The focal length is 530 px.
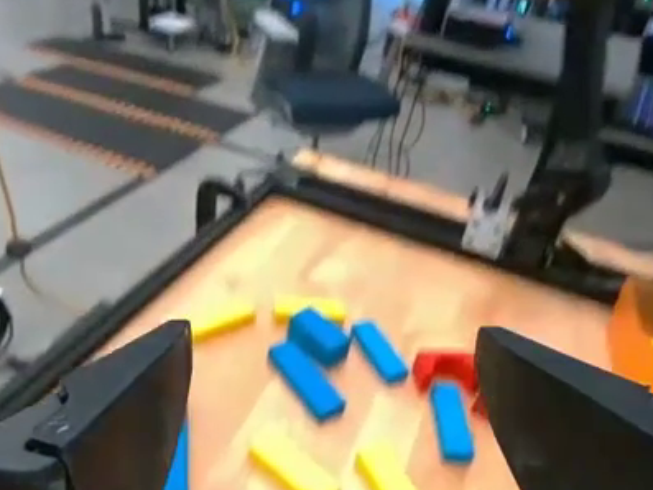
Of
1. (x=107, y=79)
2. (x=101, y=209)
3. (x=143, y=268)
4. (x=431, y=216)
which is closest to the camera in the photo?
(x=431, y=216)

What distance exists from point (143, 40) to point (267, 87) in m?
2.723

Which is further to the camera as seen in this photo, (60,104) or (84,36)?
(84,36)

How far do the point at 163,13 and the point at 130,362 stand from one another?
507.7 cm

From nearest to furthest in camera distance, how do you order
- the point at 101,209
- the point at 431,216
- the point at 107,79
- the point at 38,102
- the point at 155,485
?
the point at 155,485
the point at 431,216
the point at 101,209
the point at 38,102
the point at 107,79

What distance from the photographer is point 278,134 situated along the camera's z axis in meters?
3.230

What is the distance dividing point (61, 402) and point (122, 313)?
19.29 inches

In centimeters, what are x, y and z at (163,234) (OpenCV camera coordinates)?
(-67.1, -4.3, 215.0)

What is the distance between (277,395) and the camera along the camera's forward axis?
0.492m

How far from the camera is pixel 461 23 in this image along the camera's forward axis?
1.179 meters

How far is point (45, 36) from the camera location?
4142mm

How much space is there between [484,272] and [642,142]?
1.863ft

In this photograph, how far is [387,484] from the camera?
418 millimetres

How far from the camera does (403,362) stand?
1.755ft

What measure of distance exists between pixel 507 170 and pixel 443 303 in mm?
2753

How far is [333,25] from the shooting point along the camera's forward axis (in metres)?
2.431

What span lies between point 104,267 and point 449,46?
4.617 feet

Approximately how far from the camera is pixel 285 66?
7.877 feet

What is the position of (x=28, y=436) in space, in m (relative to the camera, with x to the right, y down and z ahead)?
(-0.035, 0.023, 0.060)

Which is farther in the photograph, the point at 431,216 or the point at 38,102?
the point at 38,102

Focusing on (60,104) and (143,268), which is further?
(60,104)

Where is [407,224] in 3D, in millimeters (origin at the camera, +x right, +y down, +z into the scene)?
(112, -28, 765)

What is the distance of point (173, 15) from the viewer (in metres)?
4.516
